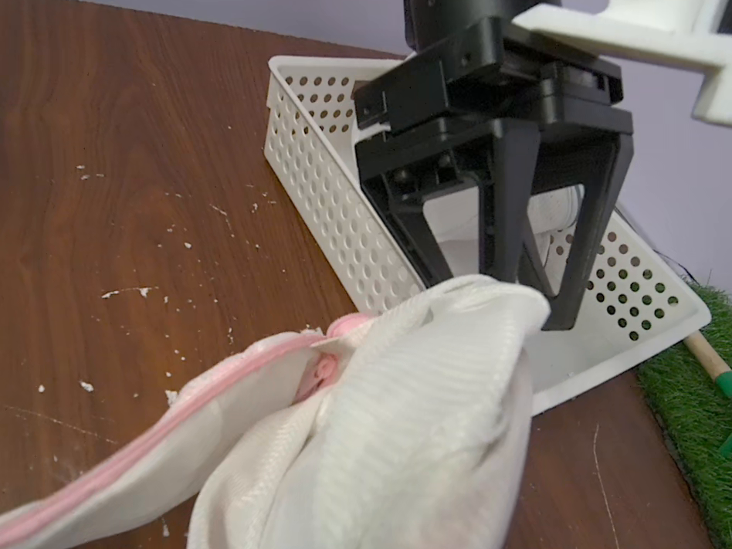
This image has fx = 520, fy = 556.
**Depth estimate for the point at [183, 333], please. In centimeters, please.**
Around 36.0 centimeters.

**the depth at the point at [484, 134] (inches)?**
Estimated at 7.3 inches.

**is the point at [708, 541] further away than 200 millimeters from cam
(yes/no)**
yes

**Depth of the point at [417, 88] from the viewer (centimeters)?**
Approximately 19.8 centimeters.

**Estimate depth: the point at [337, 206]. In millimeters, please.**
It's about 410 millimeters away.

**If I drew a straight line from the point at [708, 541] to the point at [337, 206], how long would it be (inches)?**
Just about 14.8 inches.

